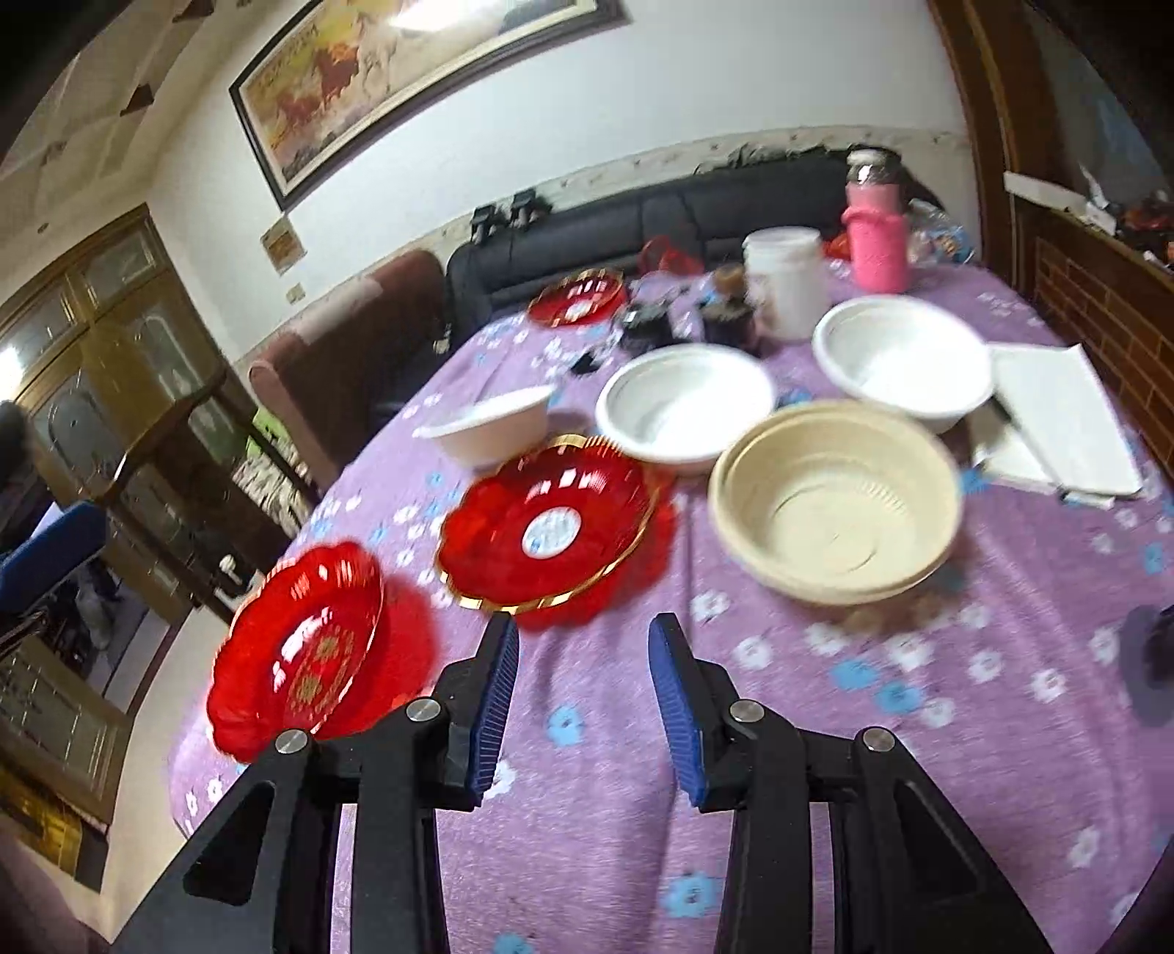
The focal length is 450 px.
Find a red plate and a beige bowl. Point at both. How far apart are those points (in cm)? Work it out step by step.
Red plate: at (544, 528), depth ~ 33.9 cm
Beige bowl: at (833, 501), depth ~ 25.9 cm
Offset in the image plane ~ 19.2 cm
Depth offset = 33.9 - 25.9 = 8.0 cm
Distance = sqrt(offset in the image plane**2 + depth offset**2) = sqrt(19.2**2 + 8.0**2) = 20.8 cm
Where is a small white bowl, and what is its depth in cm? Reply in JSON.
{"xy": [899, 352], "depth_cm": 30.1}
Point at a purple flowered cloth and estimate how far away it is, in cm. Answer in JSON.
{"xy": [609, 846], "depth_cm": 16.4}
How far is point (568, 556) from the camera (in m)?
0.309
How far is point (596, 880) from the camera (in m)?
0.153
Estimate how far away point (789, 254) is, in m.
0.350
